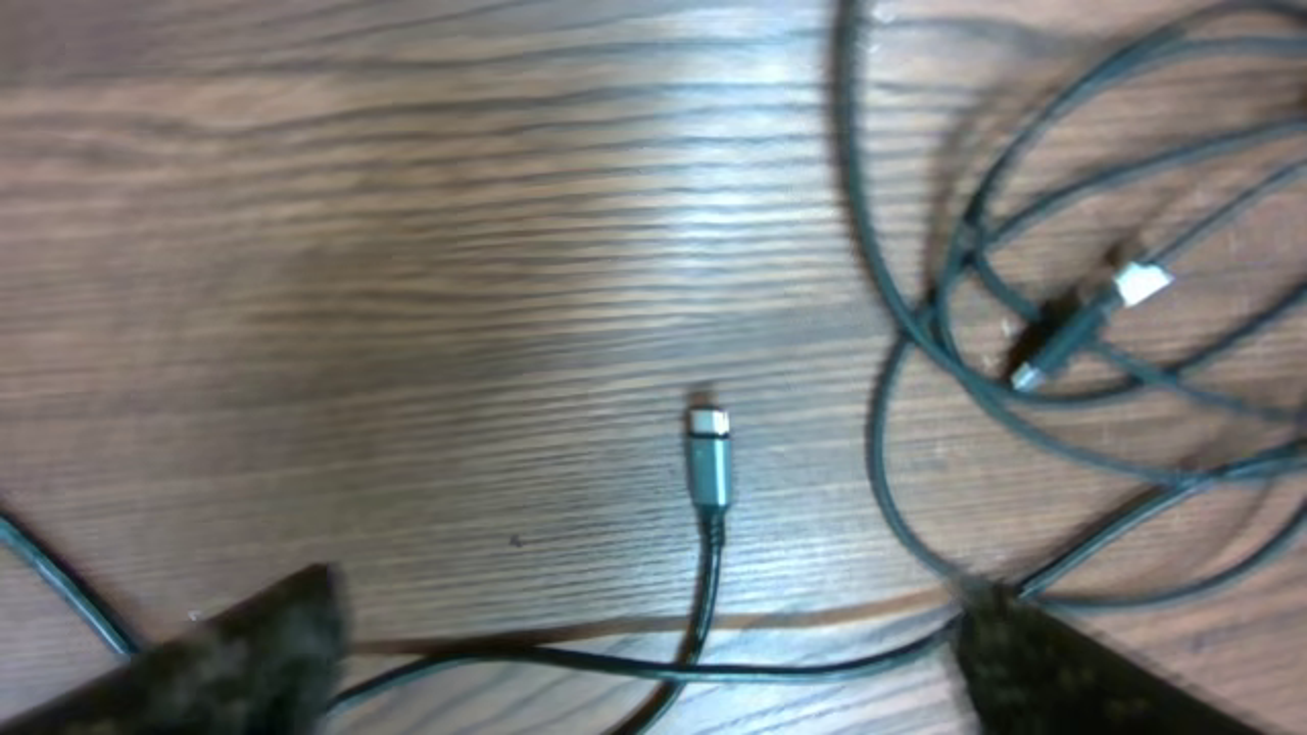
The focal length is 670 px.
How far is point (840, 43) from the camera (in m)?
0.157
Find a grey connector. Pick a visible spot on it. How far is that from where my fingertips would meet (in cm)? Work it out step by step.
Where the fingertips would meet: pixel (648, 603), depth ~ 9.5 cm
Grey connector: pixel (709, 421), depth ~ 18.0 cm
Ahead = object depth - fingertip depth = 18.0 - 9.5 = 8.5 cm
Right of the fingertips ~ 1.6 cm
Down from the fingertips ~ -1.9 cm
Distance = sqrt(ahead**2 + right**2 + down**2) = sqrt(8.5**2 + 1.6**2 + (-1.9)**2) = 8.9 cm
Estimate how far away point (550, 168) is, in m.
0.160
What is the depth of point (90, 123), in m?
0.149
